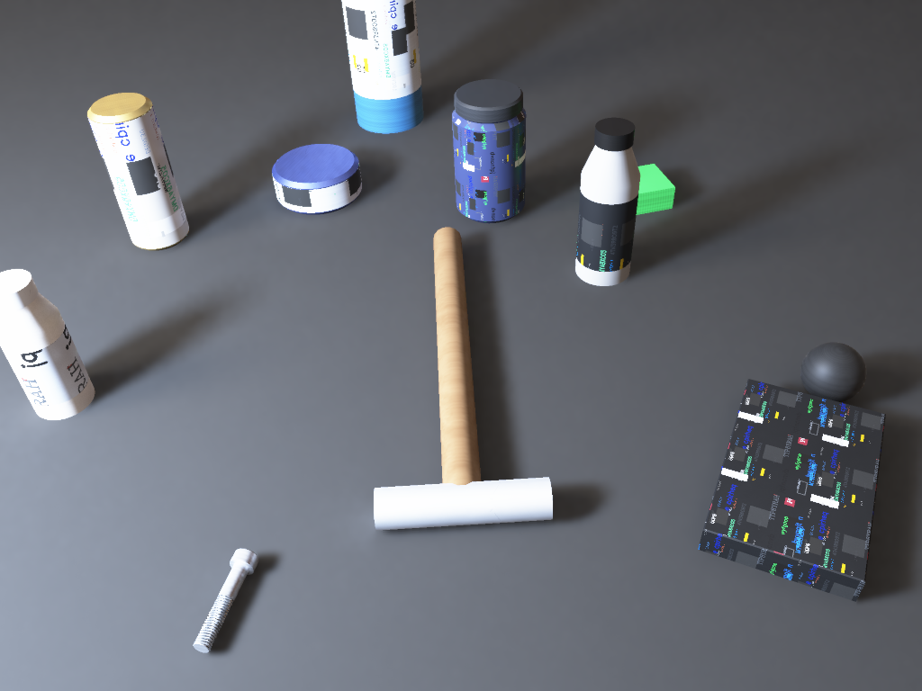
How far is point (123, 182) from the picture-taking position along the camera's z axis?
73.0 cm

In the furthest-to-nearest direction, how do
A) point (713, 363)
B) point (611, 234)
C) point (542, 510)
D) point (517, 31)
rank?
point (517, 31) > point (611, 234) > point (713, 363) > point (542, 510)

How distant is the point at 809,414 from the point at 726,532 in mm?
121

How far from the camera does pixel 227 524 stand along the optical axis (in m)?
0.542

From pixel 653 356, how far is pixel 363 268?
0.266 m

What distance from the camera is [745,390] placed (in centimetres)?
58.6

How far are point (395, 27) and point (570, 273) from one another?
337mm

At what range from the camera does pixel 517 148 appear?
2.453 ft

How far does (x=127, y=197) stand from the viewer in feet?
2.428

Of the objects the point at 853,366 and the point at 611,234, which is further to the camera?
the point at 611,234

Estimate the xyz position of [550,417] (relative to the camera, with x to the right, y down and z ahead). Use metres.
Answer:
(0.064, 0.051, 0.603)

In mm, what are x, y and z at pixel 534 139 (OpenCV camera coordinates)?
(79, -223, 913)

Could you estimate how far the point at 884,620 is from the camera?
0.475m

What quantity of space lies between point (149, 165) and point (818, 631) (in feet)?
2.030

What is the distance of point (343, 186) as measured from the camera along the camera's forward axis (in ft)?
2.645

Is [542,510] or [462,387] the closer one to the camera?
[542,510]

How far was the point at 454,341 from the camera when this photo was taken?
630 mm
